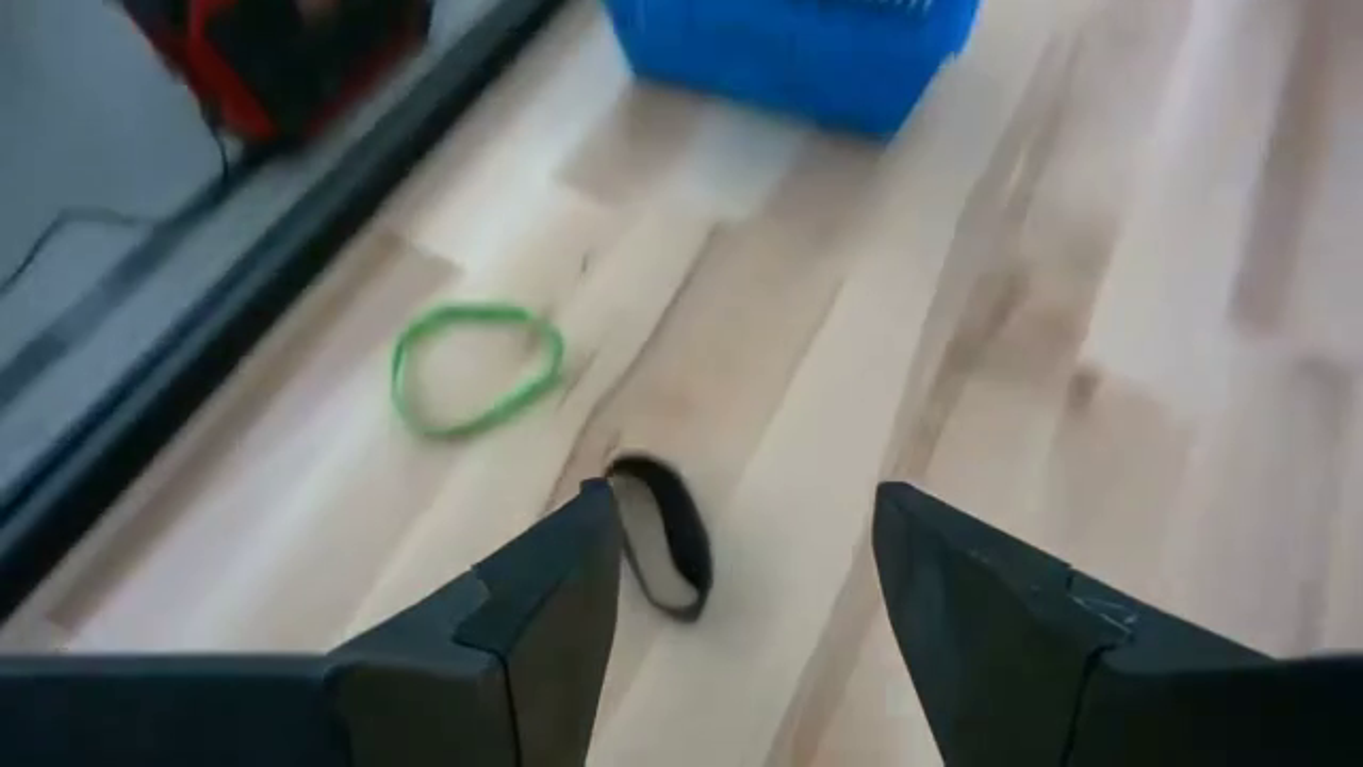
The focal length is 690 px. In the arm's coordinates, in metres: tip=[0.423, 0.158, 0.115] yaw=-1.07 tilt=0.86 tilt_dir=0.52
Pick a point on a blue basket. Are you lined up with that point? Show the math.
Blue basket: pixel (831, 60)
Going straight down, the gripper lands at: (728, 638)
Error right in the picture ≈ 0.043 m
Error up in the picture ≈ 0.201 m
Picture right, in the arm's axes = (cos(yaw), sin(yaw)) = (cos(-1.07), sin(-1.07)) = (0.480, -0.877)
Picture up, in the arm's axes = (-sin(yaw), cos(yaw)) = (0.877, 0.480)
Move = error right × picture right + error up × picture up = 0.043 × (0.480, -0.877) + 0.201 × (0.877, 0.480) = (0.197, 0.059) m
New position = tip + move = (0.423, 0.158) + (0.197, 0.059) = (0.620, 0.217) m
Length of the move = √(0.197² + 0.059²) = 0.206 m
Lined up (within 0.02 m)? 0.206 ≥ 0.02, so no
